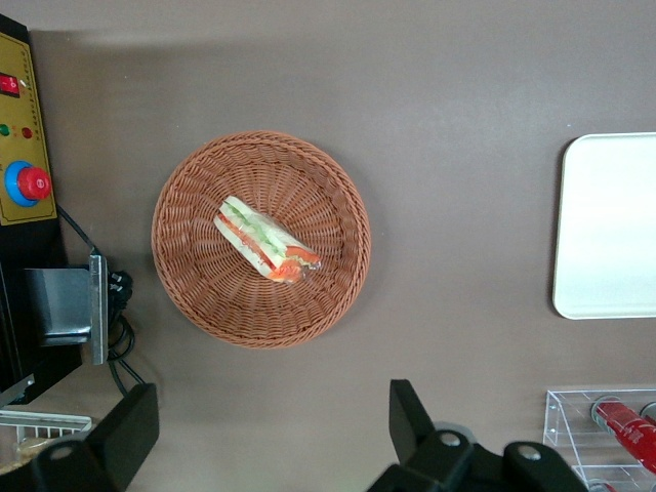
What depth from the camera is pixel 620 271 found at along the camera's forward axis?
22.71 inches

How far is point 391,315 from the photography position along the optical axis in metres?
0.602

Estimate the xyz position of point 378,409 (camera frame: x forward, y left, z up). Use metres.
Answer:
(0.632, -0.076, -0.252)

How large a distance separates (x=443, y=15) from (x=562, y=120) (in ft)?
0.706

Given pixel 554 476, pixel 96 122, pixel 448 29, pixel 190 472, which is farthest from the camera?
pixel 190 472

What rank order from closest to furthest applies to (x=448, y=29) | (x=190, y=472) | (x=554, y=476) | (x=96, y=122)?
(x=554, y=476), (x=448, y=29), (x=96, y=122), (x=190, y=472)

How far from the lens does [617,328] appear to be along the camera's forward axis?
59.7 cm

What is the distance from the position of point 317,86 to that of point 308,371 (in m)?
0.422

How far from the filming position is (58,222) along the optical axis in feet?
1.916

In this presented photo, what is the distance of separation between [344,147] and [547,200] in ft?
0.980

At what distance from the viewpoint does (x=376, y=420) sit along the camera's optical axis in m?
0.636

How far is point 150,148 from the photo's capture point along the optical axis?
0.564m

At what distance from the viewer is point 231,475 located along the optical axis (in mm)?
661

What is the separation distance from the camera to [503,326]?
60.1cm

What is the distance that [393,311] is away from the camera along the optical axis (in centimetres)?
60.1

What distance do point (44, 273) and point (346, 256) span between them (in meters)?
0.407

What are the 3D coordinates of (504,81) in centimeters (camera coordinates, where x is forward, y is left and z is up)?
(53.5, -23.5, 23.0)

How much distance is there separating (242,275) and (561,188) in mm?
472

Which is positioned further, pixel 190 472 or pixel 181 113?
pixel 190 472

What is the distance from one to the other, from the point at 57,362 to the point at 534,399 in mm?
719

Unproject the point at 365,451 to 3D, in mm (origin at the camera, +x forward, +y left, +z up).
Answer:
(647, -56, -327)

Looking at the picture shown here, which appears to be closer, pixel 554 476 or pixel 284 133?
pixel 554 476

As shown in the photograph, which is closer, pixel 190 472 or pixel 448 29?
pixel 448 29
